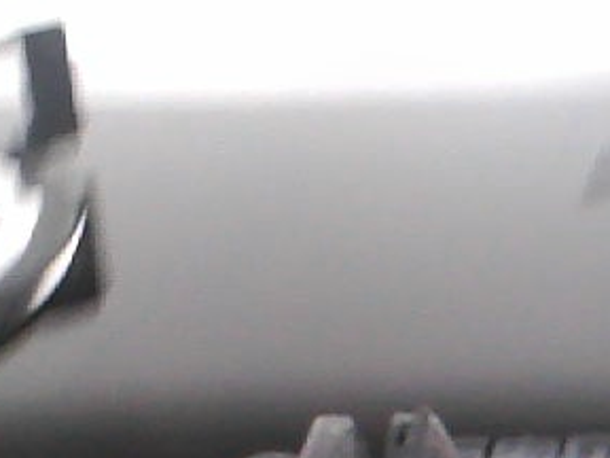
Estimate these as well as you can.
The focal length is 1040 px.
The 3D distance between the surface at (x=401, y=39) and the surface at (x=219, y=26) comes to 0.099 m.
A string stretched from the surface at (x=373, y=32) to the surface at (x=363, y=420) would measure 0.336 m.
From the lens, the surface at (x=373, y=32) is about 0.565 m away.
